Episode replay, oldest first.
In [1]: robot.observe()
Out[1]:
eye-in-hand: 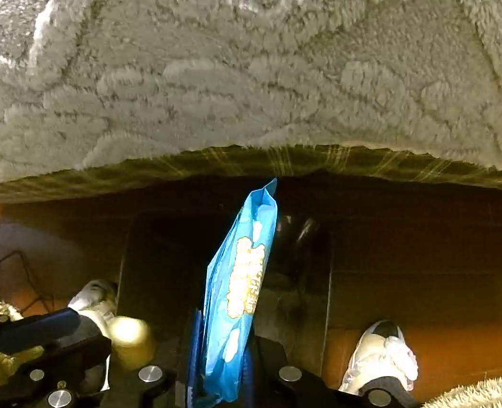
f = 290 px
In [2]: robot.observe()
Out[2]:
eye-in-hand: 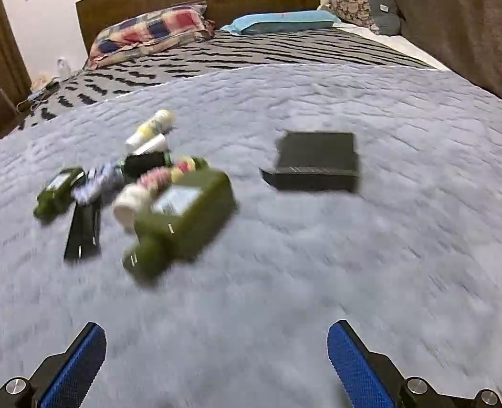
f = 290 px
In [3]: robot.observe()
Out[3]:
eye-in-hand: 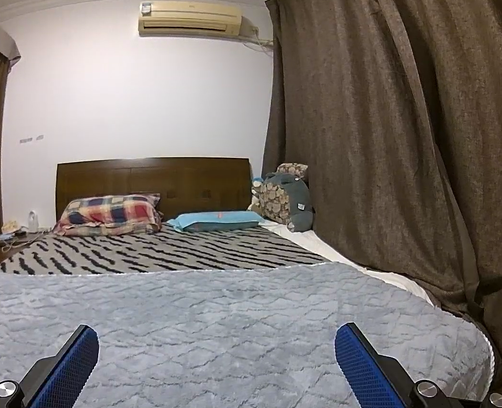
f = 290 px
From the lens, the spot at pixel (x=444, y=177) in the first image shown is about 7.7 in away.
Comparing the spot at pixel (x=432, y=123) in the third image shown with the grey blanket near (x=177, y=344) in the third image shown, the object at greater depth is the spot at pixel (x=432, y=123) in the third image shown.
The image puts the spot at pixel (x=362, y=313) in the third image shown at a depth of 25.0 in.
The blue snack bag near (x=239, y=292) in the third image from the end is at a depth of 3.8 in.
